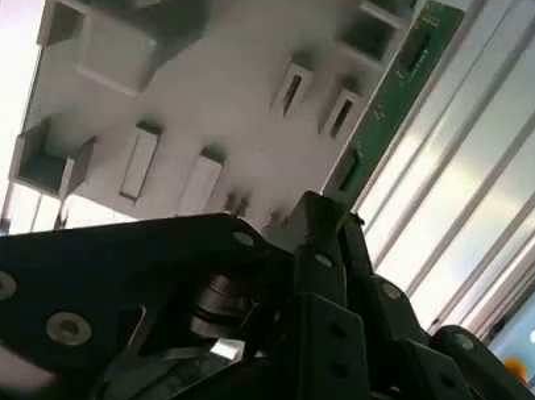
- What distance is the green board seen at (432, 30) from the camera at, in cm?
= 15.2
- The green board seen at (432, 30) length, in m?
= 0.064
